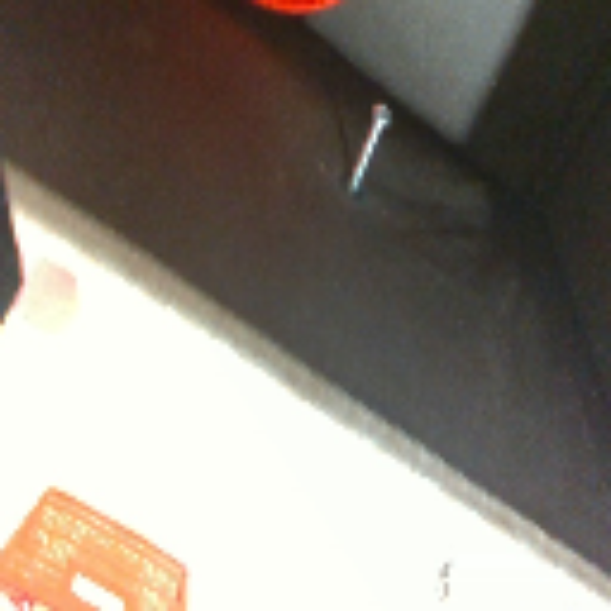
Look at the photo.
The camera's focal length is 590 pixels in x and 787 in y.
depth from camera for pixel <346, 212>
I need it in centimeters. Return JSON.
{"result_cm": 21.0}
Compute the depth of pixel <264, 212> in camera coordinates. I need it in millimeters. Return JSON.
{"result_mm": 184}
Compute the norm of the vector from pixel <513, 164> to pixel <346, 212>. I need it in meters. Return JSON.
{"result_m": 0.138}
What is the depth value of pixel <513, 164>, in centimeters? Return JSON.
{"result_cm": 30.8}
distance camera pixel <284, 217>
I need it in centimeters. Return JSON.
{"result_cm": 18.8}
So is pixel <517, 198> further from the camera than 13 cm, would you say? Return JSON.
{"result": true}
